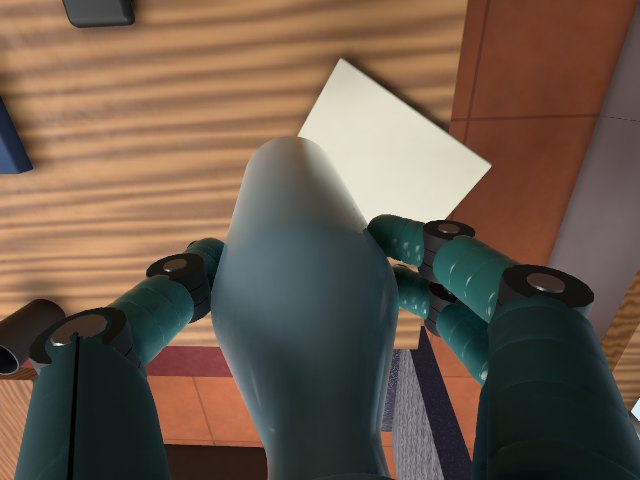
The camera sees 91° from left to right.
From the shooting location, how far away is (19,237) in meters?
0.43

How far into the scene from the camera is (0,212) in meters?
0.42

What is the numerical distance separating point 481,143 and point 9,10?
1.13 meters

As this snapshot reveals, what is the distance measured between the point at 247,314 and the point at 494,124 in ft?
3.84

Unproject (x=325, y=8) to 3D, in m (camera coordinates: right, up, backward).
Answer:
(0.005, 0.220, -0.297)

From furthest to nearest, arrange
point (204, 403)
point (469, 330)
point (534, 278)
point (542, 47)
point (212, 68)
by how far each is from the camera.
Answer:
point (204, 403)
point (542, 47)
point (212, 68)
point (469, 330)
point (534, 278)

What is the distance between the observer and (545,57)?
92.7 centimetres

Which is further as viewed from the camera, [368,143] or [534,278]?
[368,143]

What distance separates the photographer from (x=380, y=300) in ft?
0.30

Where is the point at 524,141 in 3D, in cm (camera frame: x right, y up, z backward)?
(67.7, 32.6, -103.6)

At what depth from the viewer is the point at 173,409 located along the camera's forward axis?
1.79 meters

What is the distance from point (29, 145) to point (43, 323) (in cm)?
25.4

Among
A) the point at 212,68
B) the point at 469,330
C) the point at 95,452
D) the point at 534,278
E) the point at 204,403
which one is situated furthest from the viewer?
the point at 204,403

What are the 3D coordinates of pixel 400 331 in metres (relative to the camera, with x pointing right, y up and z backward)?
(0.122, -0.139, -0.474)

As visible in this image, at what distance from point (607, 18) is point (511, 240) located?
706mm

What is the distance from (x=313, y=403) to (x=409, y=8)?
13.78 inches

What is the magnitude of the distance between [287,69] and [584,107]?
111.2 centimetres

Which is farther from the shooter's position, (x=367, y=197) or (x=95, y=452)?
(x=367, y=197)

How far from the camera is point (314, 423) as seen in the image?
2.55 inches

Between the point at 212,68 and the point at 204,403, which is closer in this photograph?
the point at 212,68

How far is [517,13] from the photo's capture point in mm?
883

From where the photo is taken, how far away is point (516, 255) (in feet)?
4.03

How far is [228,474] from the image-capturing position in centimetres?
178.3
